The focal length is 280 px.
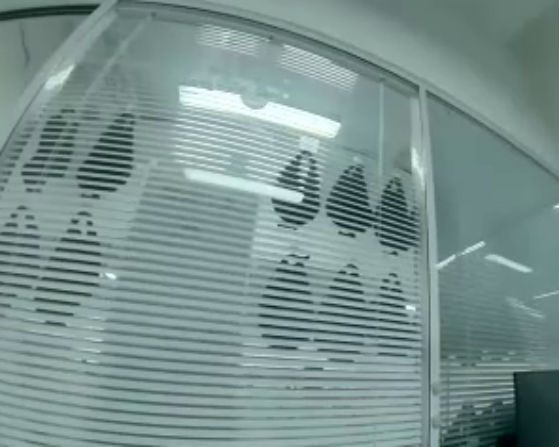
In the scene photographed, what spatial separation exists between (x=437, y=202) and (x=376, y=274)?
365mm

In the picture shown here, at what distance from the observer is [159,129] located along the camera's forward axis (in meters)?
0.838

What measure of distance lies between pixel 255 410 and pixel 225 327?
0.201 meters

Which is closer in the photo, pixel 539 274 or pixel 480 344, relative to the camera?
pixel 480 344

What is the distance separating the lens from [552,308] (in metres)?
0.813

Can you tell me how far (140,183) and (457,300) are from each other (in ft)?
3.140

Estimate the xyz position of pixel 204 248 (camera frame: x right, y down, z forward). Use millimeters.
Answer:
(-180, 54, 720)

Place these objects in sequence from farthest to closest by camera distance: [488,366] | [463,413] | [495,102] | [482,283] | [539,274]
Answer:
[495,102] > [539,274] > [482,283] > [488,366] > [463,413]

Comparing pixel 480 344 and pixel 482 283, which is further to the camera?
pixel 482 283

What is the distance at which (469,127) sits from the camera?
3.729 ft

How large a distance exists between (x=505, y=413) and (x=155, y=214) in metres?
1.217

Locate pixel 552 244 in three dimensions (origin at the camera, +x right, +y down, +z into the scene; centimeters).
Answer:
(126.0, 0.1, 97.2)

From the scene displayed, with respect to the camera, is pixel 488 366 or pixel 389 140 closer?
pixel 488 366

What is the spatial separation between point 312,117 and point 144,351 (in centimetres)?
81.1

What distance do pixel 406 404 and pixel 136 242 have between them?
0.796m

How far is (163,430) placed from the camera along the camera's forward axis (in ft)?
1.664

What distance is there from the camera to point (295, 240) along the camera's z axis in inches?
30.47

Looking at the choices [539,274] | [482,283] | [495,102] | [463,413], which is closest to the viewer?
[463,413]

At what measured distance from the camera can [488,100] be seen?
1.285 m

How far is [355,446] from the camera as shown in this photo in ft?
1.714

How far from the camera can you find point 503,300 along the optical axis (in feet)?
2.554

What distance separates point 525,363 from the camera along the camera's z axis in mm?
684

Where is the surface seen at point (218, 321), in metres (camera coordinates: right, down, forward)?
(-0.147, 0.214, 0.644)
